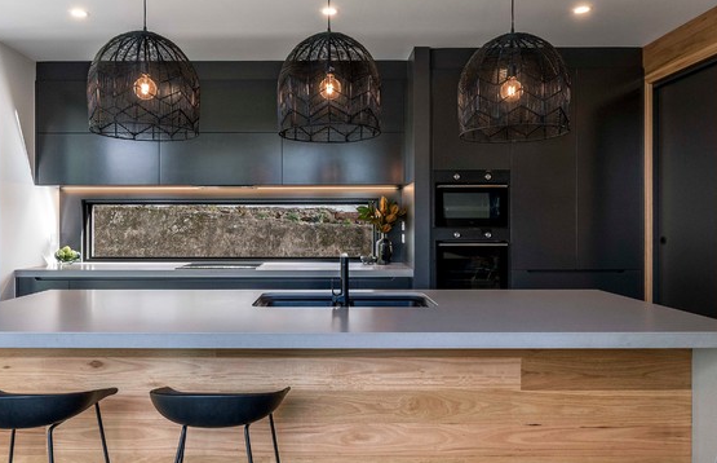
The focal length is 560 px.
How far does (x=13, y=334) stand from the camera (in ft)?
5.33

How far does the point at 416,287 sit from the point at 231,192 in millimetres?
1729

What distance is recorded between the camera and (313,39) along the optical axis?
2243mm

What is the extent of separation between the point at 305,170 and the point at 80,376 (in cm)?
261

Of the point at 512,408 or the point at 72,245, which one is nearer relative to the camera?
the point at 512,408

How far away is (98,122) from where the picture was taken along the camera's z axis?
2.24m

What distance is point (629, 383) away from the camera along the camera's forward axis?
6.86ft

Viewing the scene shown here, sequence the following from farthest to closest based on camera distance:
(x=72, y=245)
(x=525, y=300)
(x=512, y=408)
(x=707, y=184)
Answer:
(x=72, y=245) → (x=707, y=184) → (x=525, y=300) → (x=512, y=408)

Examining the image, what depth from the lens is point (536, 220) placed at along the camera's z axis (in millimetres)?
4166

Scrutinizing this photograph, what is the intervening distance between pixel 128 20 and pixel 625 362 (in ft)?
10.7

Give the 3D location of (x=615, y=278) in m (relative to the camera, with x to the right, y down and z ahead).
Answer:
(1.83, 0.35, 4.19)

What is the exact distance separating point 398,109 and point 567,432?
2.82 meters

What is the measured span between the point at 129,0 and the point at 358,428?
2.66 meters

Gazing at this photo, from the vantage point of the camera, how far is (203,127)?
419 cm

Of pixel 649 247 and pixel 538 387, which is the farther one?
pixel 649 247

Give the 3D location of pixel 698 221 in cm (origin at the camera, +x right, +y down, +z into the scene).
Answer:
(211, -5, 372)

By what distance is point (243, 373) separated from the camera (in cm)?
199

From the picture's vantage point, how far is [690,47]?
3740 millimetres

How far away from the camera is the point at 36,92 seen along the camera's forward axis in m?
4.18

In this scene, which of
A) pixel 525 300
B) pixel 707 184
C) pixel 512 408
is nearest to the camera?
pixel 512 408

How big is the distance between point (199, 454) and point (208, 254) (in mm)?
2799

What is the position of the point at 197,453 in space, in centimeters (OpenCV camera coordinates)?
(-60, 82, 199)

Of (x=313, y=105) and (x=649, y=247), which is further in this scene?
(x=649, y=247)
